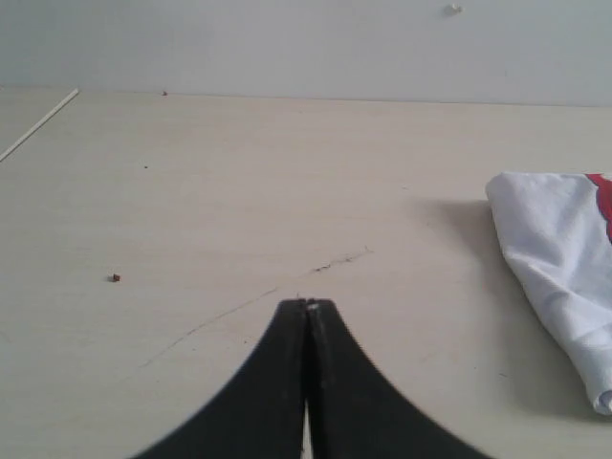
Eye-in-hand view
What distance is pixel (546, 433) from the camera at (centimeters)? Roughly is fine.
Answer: 27 centimeters
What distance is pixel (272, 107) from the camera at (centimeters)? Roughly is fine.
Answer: 64 centimeters
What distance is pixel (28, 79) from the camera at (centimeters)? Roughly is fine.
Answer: 67 centimeters
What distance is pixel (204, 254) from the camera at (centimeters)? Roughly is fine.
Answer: 40 centimeters
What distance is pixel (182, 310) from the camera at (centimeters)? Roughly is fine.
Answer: 35 centimeters
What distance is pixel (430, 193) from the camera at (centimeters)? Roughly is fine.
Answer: 48 centimeters
